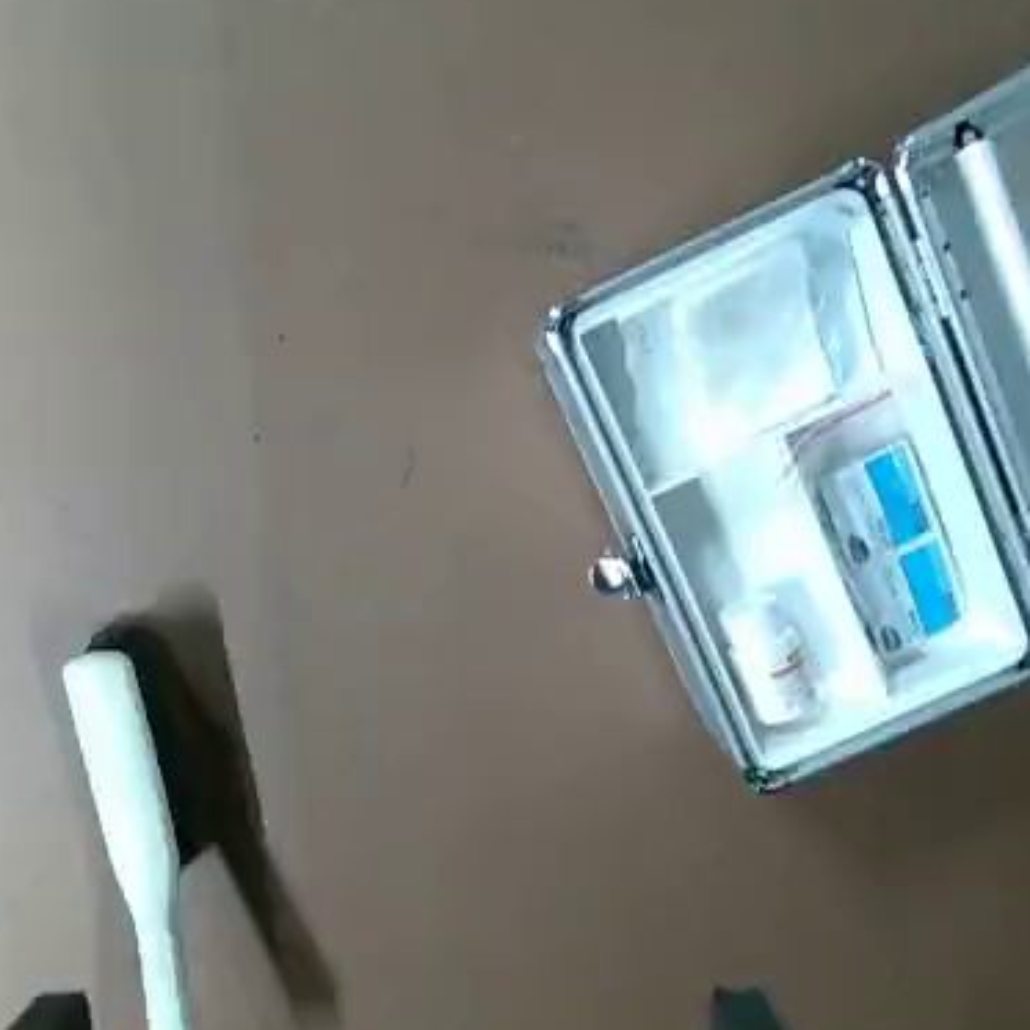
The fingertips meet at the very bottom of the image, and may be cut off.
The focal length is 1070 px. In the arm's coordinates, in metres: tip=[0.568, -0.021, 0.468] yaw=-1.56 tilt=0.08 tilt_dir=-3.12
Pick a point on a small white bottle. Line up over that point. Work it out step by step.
Small white bottle: at (771, 655)
Going straight down, the gripper lands at: (457, 566)
Gap right in the image ≈ 0.151 m
Gap up in the image ≈ -0.030 m
Image right, in the arm's axes = (cos(yaw), sin(yaw)) = (cos(-1.56), sin(-1.56)) = (0.011, -1.000)
Image up, in the arm's axes = (-sin(yaw), cos(yaw)) = (1.000, 0.011)
Move = gap right × image right + gap up × image up = 0.151 × (0.011, -1.000) + (-0.030) × (1.000, 0.011) = (-0.028, -0.151) m
Target = tip + move = (0.568, -0.021) + (-0.028, -0.151) = (0.540, -0.172) m
Distance to move = √((-0.028)² + (-0.151)²) = 0.154 m
Lined up to begin with (within 0.02 m)? 0.154 ≥ 0.02, so no
